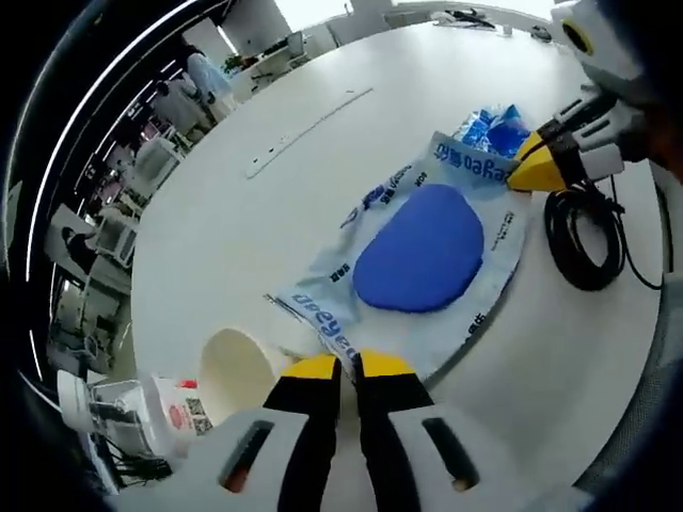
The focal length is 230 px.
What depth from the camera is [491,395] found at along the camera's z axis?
0.105 metres

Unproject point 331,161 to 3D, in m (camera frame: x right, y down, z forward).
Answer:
(-0.022, -0.118, 0.270)

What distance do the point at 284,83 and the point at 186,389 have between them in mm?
838

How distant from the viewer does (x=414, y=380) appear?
0.079 meters

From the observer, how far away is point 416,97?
288 mm

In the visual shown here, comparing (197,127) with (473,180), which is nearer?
(473,180)

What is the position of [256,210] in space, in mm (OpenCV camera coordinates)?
(-123, -58, 280)

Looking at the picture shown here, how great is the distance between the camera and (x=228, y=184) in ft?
1.151

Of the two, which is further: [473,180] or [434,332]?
[473,180]

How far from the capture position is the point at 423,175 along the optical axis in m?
0.179

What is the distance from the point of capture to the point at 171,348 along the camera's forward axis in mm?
236

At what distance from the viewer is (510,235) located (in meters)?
0.137

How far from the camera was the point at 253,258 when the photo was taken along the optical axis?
0.793ft

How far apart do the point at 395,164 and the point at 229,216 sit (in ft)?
0.797

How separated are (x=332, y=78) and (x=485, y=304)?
597mm

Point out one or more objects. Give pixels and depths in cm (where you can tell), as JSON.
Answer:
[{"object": "white paper cup", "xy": [235, 372], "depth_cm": 11.4}, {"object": "black cable coil", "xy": [582, 240]}, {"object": "white table", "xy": [256, 223], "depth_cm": 26.7}, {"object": "clear plastic bag", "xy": [487, 229]}, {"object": "wrapped bottle", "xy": [165, 411]}, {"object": "blue packet", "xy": [493, 130], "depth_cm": 17.9}]

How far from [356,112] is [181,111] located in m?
2.467

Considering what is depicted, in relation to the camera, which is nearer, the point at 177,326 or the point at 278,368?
the point at 278,368
